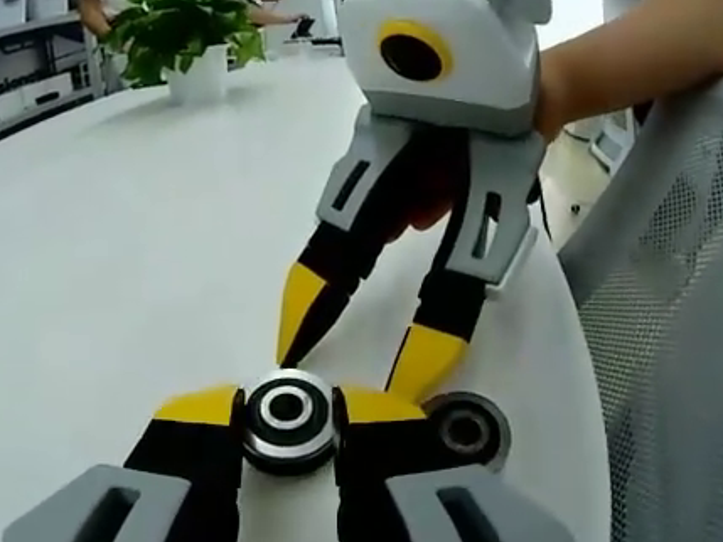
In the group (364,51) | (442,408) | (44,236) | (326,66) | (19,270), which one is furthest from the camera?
(326,66)

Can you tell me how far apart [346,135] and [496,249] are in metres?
0.378

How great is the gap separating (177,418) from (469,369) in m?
0.136

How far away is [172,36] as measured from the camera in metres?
0.517

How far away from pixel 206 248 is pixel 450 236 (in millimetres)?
176

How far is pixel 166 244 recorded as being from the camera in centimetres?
23.6

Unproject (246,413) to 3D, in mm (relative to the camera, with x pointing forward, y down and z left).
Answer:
(122, 55, 41)

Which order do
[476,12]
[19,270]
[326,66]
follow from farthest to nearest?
[326,66] → [19,270] → [476,12]

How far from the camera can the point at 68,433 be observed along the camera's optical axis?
4.36 inches

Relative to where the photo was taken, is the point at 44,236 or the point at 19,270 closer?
the point at 19,270

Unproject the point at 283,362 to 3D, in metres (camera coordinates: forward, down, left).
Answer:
(0.155, 0.042, 0.034)

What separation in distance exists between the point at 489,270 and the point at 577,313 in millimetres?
126

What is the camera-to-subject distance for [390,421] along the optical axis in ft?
0.308

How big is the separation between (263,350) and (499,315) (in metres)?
0.134

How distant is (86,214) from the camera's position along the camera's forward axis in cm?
26.5

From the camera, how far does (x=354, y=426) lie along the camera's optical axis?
0.299 ft

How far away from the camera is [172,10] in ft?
1.530

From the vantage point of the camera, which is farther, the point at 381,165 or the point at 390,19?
the point at 381,165

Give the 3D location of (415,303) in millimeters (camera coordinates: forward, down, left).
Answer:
(206, 19, -31)

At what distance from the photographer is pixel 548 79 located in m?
0.168

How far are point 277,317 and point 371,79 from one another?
12.9 centimetres

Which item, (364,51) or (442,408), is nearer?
(364,51)

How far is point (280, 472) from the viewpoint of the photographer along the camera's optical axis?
0.386ft
